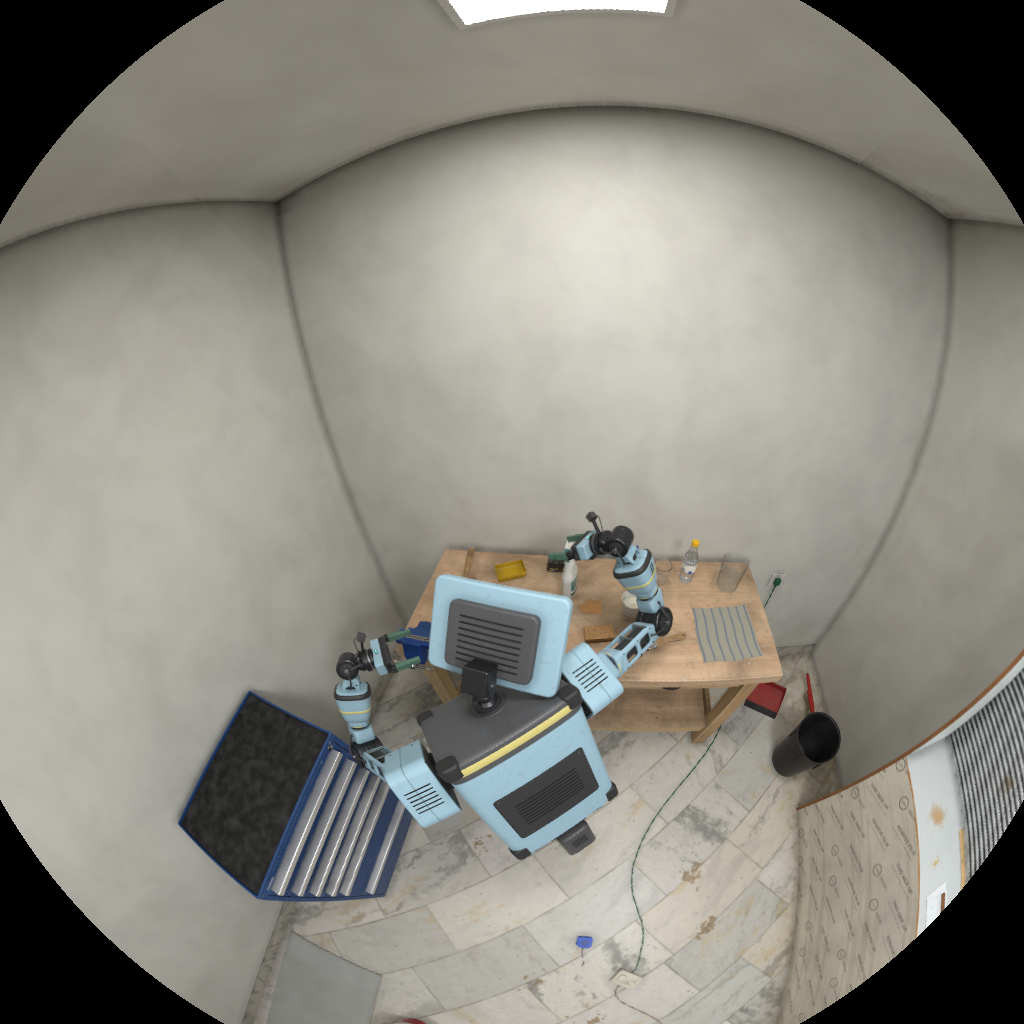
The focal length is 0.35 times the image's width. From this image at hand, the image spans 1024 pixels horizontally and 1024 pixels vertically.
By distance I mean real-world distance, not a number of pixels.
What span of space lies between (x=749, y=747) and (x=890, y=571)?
1.23 metres

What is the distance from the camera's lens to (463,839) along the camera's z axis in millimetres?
1219

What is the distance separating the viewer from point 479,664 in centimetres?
68.1

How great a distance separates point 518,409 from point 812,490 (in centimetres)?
131.7

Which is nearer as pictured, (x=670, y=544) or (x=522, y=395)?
(x=522, y=395)

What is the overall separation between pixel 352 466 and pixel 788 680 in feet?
9.48

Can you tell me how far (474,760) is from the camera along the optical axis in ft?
1.88

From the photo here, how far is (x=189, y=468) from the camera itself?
2.675 feet

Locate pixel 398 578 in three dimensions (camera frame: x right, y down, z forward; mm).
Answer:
(-682, 399, 2028)

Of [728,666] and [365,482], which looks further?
[365,482]

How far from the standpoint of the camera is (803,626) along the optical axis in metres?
1.60

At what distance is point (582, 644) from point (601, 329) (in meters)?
0.97

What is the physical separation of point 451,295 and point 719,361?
952 mm

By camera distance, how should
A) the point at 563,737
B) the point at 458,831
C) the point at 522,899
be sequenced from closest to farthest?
the point at 563,737
the point at 522,899
the point at 458,831

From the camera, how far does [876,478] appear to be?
100.4 cm

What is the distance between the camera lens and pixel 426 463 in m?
1.50

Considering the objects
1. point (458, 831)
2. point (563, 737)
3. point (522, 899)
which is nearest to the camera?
point (563, 737)

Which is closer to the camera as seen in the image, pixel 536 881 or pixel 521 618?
pixel 521 618

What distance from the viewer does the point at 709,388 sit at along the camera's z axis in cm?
105.7

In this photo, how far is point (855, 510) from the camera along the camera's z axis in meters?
1.12

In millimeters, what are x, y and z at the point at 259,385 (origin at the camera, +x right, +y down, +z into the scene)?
(-985, -493, 1075)

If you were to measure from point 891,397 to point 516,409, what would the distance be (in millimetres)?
1630

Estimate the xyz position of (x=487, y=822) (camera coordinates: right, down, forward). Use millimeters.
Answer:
(-56, 711, 590)
